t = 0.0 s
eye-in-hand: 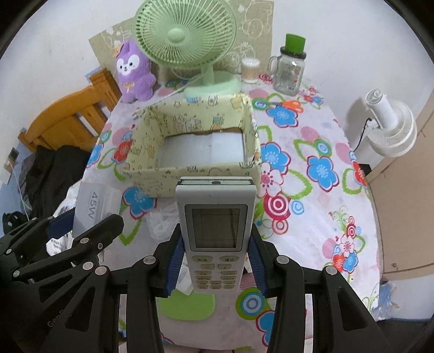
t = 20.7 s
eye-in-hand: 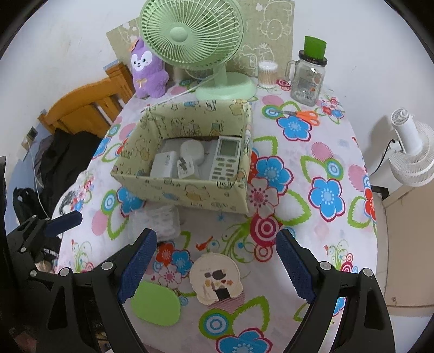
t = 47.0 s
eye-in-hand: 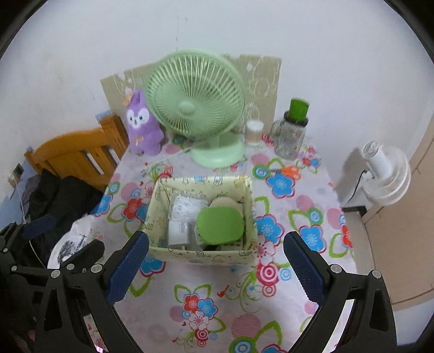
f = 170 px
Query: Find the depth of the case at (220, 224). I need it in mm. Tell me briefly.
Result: Looks like 309 millimetres.
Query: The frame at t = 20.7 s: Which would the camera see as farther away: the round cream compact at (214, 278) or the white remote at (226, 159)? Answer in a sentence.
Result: The white remote is the more distant one.
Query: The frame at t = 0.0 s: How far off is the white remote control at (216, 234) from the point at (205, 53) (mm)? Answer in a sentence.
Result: The distance is about 337 millimetres.
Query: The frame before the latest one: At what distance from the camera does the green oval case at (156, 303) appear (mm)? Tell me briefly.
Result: Looks like 208 millimetres.
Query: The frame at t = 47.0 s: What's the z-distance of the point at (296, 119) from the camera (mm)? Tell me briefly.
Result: Looks like 388 millimetres.
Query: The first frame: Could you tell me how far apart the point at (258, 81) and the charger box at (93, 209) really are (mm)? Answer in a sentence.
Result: The distance is about 547 millimetres.
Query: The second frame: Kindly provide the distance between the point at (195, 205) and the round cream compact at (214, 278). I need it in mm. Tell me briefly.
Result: Somewhere around 114 millimetres.
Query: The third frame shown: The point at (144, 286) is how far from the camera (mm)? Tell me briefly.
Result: Somewhere near 290 millimetres.
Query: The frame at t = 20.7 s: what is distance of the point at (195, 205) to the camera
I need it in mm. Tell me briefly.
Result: Roughly 246 millimetres from the viewpoint.
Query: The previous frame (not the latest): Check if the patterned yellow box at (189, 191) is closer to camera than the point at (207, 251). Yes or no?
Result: Yes.
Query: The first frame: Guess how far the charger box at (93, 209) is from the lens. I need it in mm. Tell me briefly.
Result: Depth: 111 millimetres.
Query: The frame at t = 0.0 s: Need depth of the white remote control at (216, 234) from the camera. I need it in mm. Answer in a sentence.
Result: The depth is 96 millimetres.
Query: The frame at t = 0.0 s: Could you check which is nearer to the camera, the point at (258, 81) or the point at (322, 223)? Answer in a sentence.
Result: The point at (322, 223) is nearer.
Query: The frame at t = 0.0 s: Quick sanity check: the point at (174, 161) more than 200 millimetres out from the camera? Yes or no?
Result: Yes.
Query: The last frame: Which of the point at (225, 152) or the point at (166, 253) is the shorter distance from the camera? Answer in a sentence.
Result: That's the point at (166, 253).
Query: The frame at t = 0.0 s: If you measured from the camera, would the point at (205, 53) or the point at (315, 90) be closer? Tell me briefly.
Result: The point at (205, 53).
